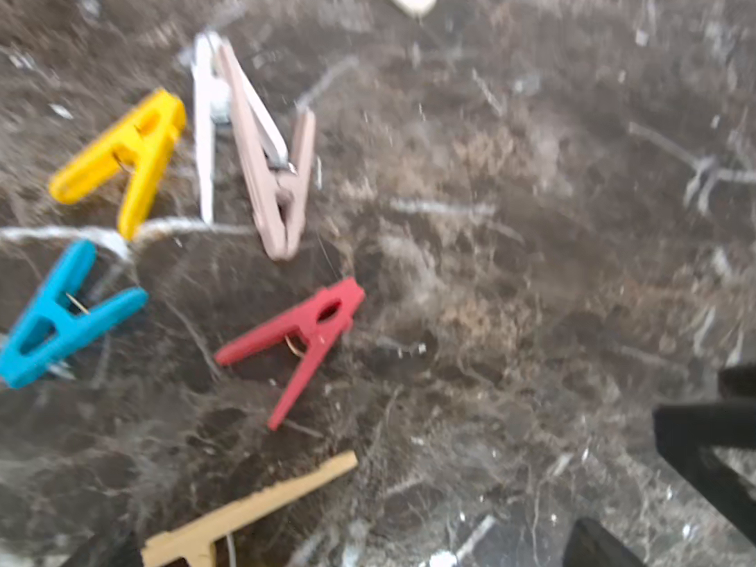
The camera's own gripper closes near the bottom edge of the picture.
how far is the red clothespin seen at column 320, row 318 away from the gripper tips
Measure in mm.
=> 86 millimeters, roughly.
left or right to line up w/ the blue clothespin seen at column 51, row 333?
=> left
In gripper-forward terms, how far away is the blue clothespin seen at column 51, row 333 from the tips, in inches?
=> Estimated 2.9 inches.
